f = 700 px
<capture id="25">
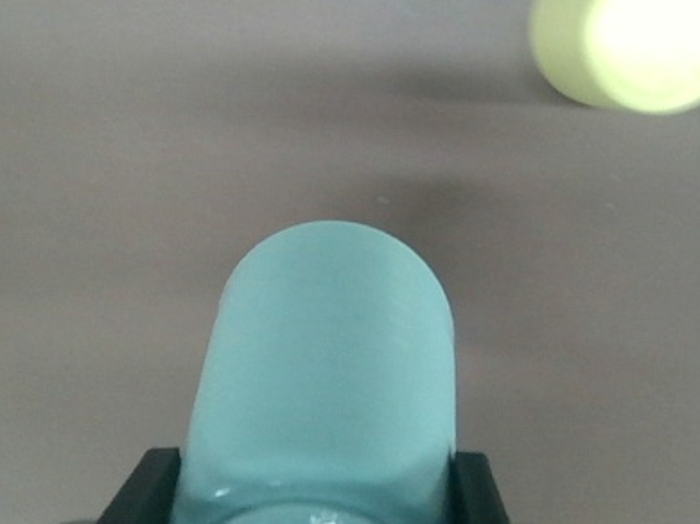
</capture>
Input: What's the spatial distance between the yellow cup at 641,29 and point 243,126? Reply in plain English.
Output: Straight-line distance, the yellow cup at 641,29 to point 243,126: 19.6cm.
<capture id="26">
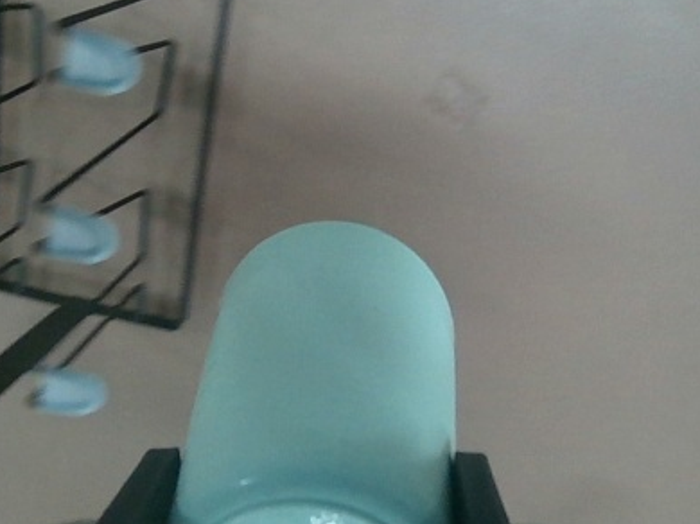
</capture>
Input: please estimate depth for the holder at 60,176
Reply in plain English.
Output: Seen from the camera, the holder at 60,176 lies at a depth of 41.8cm.
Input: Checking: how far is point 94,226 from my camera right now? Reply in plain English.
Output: Relative to the camera, point 94,226 sits at a depth of 26.6cm.
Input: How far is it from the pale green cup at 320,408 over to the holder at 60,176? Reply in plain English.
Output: Going straight from the pale green cup at 320,408 to the holder at 60,176 covers 33.6cm.
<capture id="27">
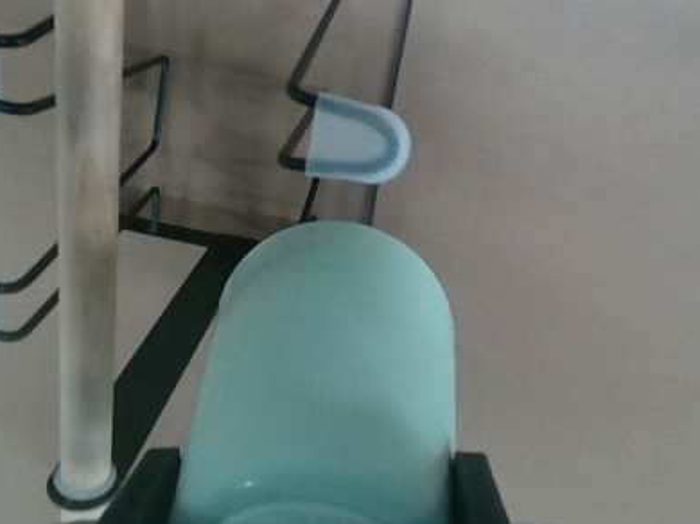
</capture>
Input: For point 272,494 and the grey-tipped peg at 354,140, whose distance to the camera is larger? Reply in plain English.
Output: Of point 272,494 and the grey-tipped peg at 354,140, the more distant from the viewpoint is the grey-tipped peg at 354,140.
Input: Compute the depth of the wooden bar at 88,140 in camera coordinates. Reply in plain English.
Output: The distance between the lens and the wooden bar at 88,140 is 14.7cm.
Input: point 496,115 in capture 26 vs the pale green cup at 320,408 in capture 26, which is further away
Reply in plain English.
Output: Between point 496,115 in capture 26 and the pale green cup at 320,408 in capture 26, the more distant from the lens is point 496,115 in capture 26.
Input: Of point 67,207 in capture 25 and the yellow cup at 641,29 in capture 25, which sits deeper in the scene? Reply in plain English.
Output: Ranking point 67,207 in capture 25 and the yellow cup at 641,29 in capture 25 by depth, the farther comes out as point 67,207 in capture 25.
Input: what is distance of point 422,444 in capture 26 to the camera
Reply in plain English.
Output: Point 422,444 in capture 26 has a depth from the camera of 14.4cm.
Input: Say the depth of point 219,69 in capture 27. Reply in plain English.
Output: The z-distance from the camera to point 219,69 in capture 27 is 31.3cm.
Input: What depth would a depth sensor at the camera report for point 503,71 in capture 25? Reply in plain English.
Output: Looking through the camera, point 503,71 in capture 25 is about 33.1cm away.
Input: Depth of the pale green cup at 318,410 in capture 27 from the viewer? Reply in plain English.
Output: Looking through the camera, the pale green cup at 318,410 in capture 27 is about 14.0cm away.
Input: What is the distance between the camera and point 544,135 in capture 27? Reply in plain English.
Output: The camera is separated from point 544,135 in capture 27 by 31.1cm.
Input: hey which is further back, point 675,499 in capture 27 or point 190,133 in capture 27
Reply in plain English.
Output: Of point 675,499 in capture 27 and point 190,133 in capture 27, the more remote from the camera is point 675,499 in capture 27.
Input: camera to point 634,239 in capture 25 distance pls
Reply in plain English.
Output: The photo places point 634,239 in capture 25 at a depth of 35.3cm.
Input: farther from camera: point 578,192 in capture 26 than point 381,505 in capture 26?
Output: yes
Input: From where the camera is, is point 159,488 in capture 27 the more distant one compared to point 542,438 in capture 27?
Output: no
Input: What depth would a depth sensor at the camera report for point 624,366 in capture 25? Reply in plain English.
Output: Relative to the camera, point 624,366 in capture 25 sits at a depth of 37.9cm.
